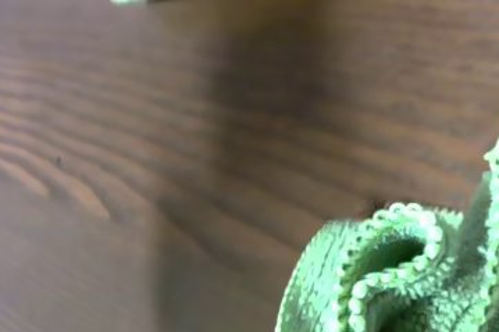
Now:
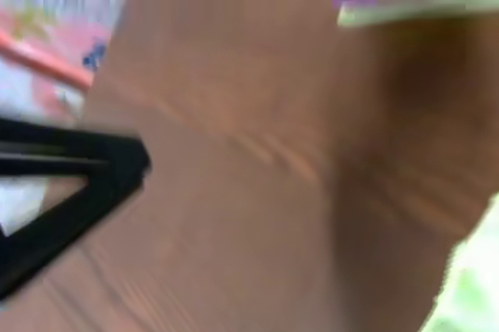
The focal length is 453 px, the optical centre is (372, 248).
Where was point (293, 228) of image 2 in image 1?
[79, 284]
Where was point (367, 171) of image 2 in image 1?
[168, 191]
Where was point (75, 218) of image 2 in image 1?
moved
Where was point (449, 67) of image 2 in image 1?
[259, 38]
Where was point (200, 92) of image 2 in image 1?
out of view
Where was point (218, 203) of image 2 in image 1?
out of view
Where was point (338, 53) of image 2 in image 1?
[120, 38]
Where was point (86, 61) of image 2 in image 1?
out of view
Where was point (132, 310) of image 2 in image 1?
out of view
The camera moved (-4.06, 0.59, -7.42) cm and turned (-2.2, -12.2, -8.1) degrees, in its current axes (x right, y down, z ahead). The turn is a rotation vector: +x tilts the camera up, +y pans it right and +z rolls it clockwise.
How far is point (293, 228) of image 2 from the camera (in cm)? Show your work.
Match in image 1: (79, 284)
Lens distortion: small
With the camera's turn undone = (79, 284) rotated by (2.2, 12.2, 8.1) degrees = (200, 233)
Parallax in x = 200 - 293 = -93 px
Pixels from centre = 200 - 372 = -172 px
Depth = (focal length · move right - pixels from centre · move ahead) / parallax = (453 · (-4.06) - (-172) · (-7.42)) / (-93) = (-1839.18 - 1276.24) / (-93) = -3115.42 / (-93) = 33.5 cm
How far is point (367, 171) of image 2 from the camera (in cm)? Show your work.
Match in image 1: (168, 191)
Lens distortion: small
With the camera's turn undone = (168, 191) rotated by (2.2, 12.2, 8.1) degrees = (285, 158)
Parallax in x = 285 - 367 = -82 px
Pixels from centre = 285 - 372 = -87 px
Depth = (focal length · move right - pixels from centre · move ahead) / parallax = (453 · (-4.06) - (-87) · (-7.42)) / (-82) = (-1839.18 - 645.54) / (-82) = -2484.72 / (-82) = 30.3 cm
